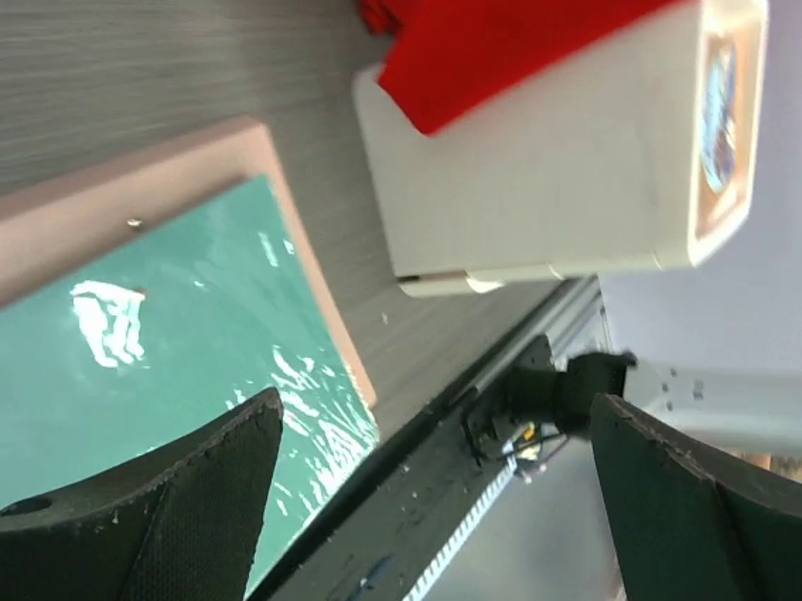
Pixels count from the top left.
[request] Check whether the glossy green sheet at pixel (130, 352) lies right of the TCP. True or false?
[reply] False.
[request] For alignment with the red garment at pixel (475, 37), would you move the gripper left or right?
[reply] right
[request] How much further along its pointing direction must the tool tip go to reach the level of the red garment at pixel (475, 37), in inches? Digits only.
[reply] 11.6
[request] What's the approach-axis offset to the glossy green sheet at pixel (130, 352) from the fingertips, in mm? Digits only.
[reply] 95
